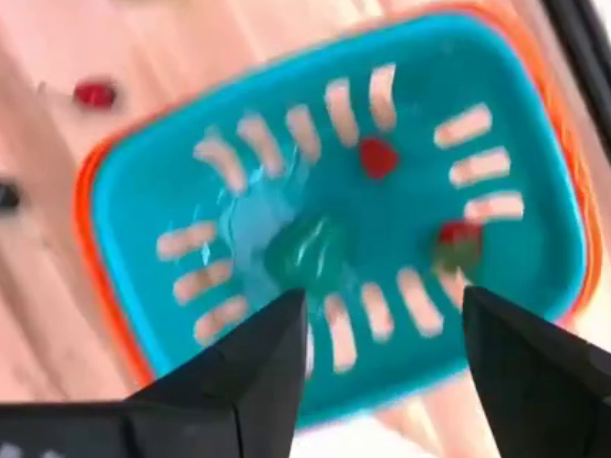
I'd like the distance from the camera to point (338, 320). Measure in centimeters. Its depth is about 31.1 centimeters.
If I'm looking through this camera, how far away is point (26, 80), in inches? It's about 12.3 inches away.
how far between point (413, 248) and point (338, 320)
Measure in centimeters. 7.0 centimeters
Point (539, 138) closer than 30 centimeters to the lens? Yes.
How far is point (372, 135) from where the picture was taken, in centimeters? Looks like 29.5 centimeters.
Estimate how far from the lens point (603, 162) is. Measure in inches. Roughly 11.5 inches.
